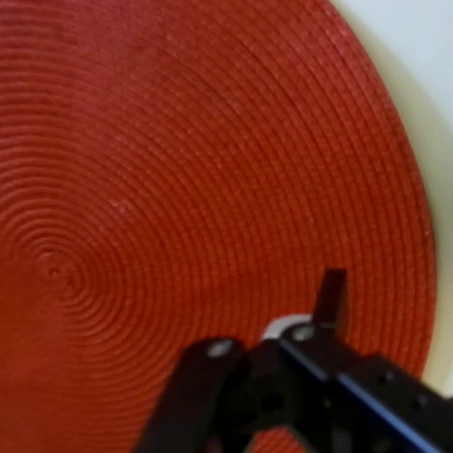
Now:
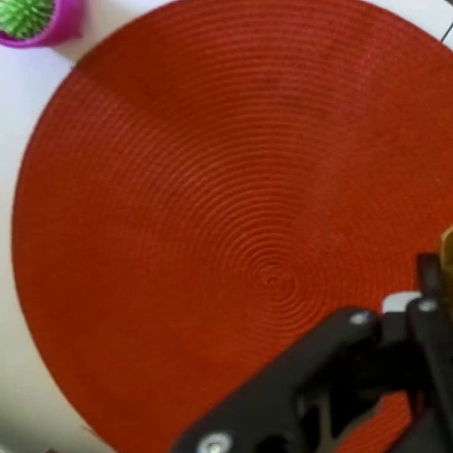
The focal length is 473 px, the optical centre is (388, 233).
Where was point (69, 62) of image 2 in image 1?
out of view
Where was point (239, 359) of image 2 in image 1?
[45, 377]
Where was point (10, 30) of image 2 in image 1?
out of view
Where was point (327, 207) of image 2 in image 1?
[97, 164]
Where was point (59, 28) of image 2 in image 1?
out of view
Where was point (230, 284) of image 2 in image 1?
[5, 283]
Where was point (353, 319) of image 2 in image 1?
on the gripper
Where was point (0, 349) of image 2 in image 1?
out of view
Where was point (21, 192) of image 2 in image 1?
out of view
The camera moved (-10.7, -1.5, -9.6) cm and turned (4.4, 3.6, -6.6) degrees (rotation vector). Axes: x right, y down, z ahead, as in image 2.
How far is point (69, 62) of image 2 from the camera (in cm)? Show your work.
Match in image 1: out of view, so can't triangulate
Estimated depth ~ 30.0 cm
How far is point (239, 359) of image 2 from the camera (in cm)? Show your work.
Match in image 1: (45, 377)
Lens distortion: small
With the camera's turn undone = (45, 377) rotated by (-4.4, -3.6, 6.6) degrees = (-30, 380)
Parallax in x = -30 - 239 = -269 px
Pixels from centre = -30 - 388 = -418 px
Depth = (focal length * move right - pixels from centre * move ahead) / parallax = (473 * (-10.7) - (-418) * (-9.6)) / (-269) = (-5061.1 - 4012.8) / (-269) = -9073.9 / (-269) = 33.7 cm
